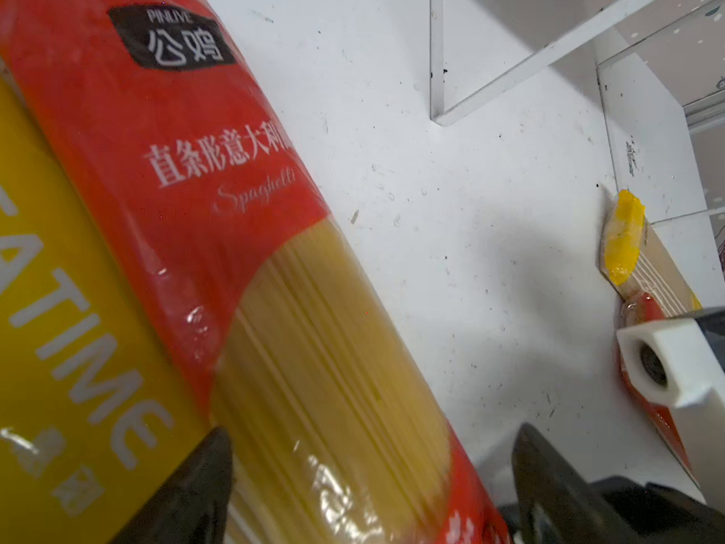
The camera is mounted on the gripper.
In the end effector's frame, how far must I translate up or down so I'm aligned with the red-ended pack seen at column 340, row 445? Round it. 1 inch down.
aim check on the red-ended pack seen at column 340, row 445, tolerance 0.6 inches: No.
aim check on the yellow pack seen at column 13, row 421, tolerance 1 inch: No.
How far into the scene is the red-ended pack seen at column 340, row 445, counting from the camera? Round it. 5 inches.
